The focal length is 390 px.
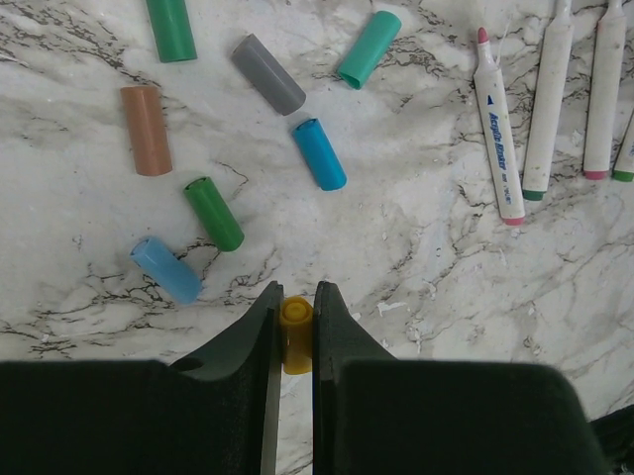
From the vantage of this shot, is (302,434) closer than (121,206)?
No

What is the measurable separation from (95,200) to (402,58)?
142 millimetres

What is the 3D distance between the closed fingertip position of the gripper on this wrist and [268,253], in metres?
0.038

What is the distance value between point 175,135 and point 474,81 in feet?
0.479

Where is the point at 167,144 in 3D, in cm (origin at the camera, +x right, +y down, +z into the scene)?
(-5.7, -3.7, 14.5)

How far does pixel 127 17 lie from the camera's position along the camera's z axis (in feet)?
0.424

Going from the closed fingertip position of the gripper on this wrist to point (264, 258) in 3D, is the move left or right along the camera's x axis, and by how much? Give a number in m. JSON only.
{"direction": "left", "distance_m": 0.019}

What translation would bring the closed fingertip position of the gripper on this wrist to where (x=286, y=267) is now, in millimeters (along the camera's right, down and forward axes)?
(-9, -6, 38)

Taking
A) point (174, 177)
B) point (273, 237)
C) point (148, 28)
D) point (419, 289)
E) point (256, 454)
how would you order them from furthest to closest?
1. point (419, 289)
2. point (273, 237)
3. point (174, 177)
4. point (148, 28)
5. point (256, 454)

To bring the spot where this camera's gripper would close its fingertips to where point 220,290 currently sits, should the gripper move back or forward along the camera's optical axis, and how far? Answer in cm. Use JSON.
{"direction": "forward", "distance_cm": 2.8}

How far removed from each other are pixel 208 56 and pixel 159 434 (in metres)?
0.140

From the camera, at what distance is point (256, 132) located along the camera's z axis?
16.0 cm

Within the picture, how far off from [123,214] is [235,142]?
52 mm

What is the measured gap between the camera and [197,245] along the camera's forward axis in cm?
16.6

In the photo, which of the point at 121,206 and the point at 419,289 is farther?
the point at 419,289

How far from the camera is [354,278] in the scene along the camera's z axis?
206mm

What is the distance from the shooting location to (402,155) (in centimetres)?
19.2

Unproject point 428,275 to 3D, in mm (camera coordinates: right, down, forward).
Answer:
(63, 19, 228)

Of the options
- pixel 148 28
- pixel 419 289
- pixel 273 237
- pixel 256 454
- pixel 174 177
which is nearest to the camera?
pixel 256 454

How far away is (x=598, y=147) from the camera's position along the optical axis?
236 millimetres

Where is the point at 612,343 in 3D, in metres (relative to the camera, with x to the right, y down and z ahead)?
(0.268, 0.093, 0.352)

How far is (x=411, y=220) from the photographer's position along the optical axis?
20.8 cm

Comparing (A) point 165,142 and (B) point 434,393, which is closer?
(B) point 434,393

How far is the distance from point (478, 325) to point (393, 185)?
12.9 centimetres

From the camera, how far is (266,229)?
6.94 inches

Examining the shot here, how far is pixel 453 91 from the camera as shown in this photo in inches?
7.52

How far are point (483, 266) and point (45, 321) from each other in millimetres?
232
